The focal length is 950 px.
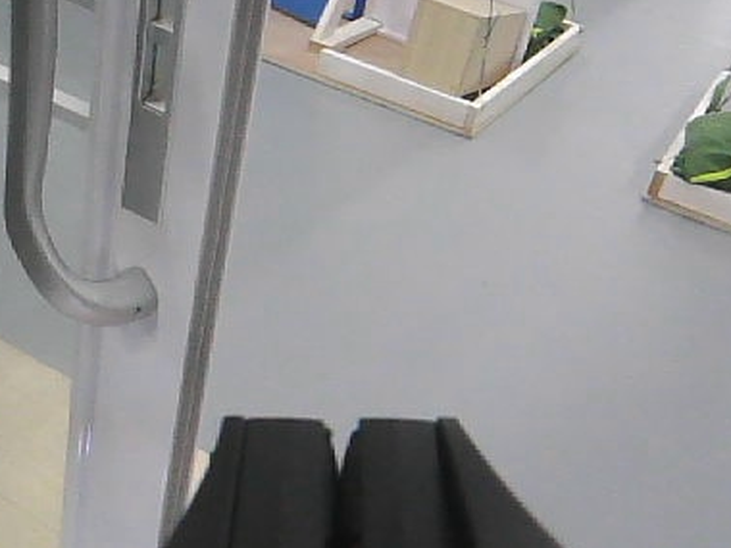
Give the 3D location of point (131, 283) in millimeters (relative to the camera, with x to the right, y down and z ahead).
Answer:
(-124, 5, 501)

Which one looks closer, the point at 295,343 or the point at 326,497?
the point at 326,497

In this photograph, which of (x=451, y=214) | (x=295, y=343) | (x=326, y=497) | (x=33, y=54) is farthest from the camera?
(x=451, y=214)

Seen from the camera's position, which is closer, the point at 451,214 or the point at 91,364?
the point at 91,364

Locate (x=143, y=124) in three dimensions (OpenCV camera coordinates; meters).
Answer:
(-0.110, -0.074, 0.463)

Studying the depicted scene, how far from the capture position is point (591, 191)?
2.51 meters

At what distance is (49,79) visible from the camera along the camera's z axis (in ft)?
1.39

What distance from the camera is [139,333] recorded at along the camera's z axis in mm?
524

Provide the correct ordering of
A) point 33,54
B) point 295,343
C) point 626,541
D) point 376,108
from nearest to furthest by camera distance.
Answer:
point 33,54 < point 626,541 < point 295,343 < point 376,108

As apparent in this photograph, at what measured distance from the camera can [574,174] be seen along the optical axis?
257.6cm

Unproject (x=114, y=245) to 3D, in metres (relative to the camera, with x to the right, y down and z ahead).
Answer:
(-0.135, -0.015, 0.505)

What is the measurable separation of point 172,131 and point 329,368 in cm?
125.1

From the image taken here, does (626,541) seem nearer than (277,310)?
Yes

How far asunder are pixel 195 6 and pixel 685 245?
211.1 centimetres

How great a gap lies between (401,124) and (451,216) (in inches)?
19.18

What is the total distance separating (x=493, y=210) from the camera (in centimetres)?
230.5

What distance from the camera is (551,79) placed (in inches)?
125.36

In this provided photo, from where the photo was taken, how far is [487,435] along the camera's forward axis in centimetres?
165.7

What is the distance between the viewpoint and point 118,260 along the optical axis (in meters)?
0.51

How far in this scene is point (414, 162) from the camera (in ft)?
8.04

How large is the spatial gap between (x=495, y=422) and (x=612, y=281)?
2.069 ft

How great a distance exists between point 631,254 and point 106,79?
195.5cm
